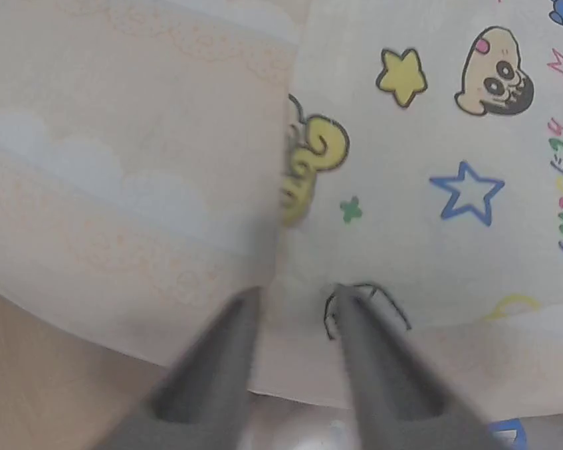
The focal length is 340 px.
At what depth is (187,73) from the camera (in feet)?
0.358

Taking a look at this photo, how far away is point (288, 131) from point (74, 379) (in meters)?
0.105

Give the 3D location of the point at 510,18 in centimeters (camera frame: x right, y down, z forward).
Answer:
(11.4, -9.3, 12.6)

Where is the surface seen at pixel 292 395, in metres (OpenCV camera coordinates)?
(0.003, 0.053, 0.106)

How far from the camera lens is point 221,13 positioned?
114mm

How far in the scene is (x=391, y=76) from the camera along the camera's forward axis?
0.106 m

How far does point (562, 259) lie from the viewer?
0.364 feet

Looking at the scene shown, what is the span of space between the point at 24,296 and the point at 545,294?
0.573 feet

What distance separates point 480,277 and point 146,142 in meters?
0.116

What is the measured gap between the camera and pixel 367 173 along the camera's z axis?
0.104 metres

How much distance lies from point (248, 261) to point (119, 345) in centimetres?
4.7

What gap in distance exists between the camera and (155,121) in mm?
106

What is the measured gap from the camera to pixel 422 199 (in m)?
0.106

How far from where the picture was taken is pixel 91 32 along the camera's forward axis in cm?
10.8

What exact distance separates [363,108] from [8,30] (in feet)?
0.485

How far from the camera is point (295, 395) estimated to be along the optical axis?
10.6 cm

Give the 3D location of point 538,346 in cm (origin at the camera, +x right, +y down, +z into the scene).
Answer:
(9.3, 5.2, 11.3)

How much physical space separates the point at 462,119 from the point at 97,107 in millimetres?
130
